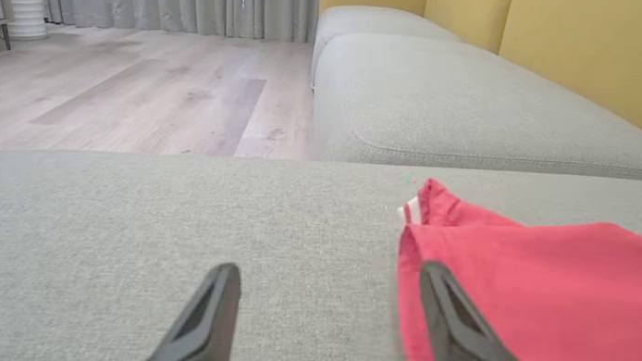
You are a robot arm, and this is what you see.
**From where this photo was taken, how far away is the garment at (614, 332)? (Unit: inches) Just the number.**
7.5

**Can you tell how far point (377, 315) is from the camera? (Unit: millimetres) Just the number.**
231

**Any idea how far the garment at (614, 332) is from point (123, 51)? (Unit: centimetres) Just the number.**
298.7

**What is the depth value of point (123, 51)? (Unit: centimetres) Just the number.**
275.9

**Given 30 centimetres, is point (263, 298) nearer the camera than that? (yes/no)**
yes

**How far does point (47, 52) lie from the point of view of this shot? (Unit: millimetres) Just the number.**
2626

